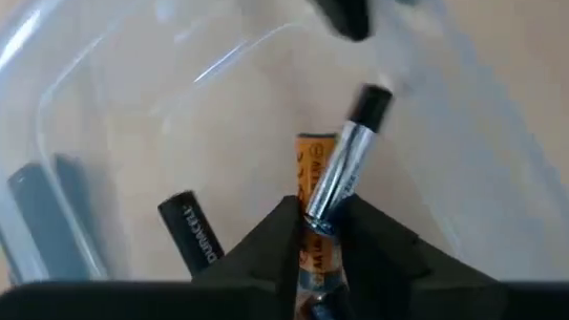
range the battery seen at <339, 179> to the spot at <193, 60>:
11 cm.
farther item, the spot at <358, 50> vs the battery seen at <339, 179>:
The spot at <358, 50>.
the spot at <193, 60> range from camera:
17 cm.
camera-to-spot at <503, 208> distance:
12 cm.
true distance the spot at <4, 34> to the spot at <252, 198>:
20 cm.
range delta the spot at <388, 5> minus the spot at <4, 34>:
-8 cm.
